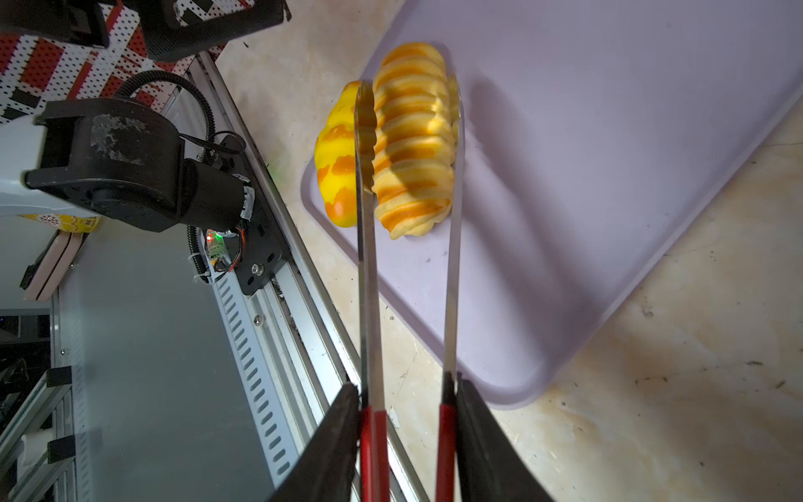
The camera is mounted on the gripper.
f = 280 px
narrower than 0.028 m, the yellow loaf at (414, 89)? No
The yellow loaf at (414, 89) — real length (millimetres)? It measures roughly 138 mm.
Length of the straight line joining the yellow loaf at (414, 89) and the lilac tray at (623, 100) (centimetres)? About 13.6 cm, straight-line.
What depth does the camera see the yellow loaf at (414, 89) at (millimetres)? Around 206 mm.
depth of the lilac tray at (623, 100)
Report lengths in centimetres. Its depth is about 17.8 cm.
